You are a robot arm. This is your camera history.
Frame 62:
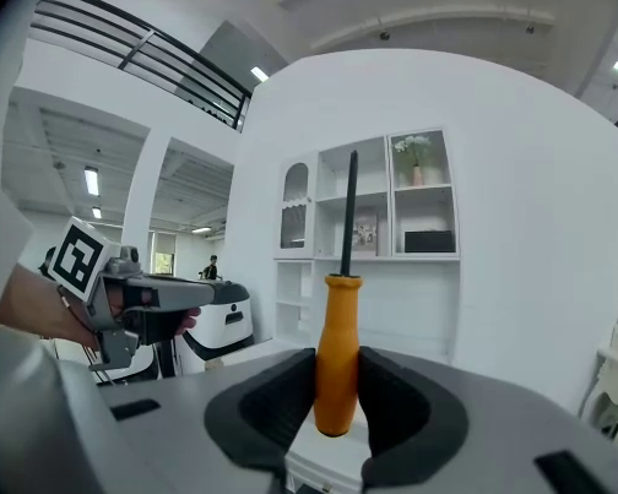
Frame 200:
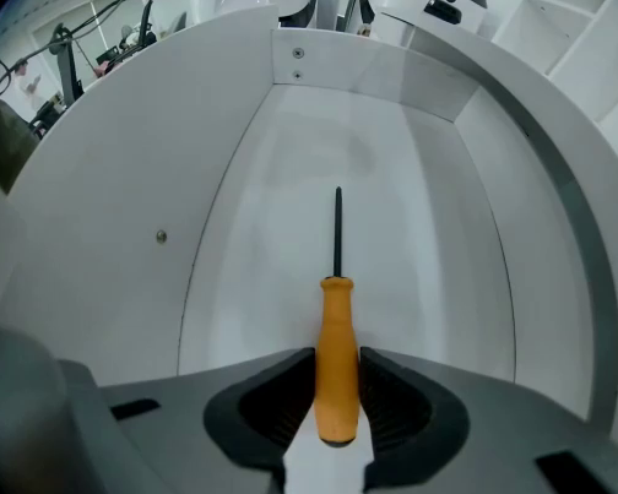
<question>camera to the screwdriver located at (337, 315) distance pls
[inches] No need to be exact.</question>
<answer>4</answer>
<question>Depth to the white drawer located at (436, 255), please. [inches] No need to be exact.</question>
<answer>5</answer>
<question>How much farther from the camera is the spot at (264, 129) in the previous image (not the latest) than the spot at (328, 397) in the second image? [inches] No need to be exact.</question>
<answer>69</answer>
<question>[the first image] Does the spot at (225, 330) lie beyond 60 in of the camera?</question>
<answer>No.</answer>
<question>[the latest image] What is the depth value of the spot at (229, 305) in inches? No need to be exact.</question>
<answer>5</answer>
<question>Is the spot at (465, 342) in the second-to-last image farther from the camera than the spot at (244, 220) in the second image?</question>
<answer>Yes.</answer>
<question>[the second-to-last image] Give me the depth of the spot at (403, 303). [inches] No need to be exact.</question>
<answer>35</answer>
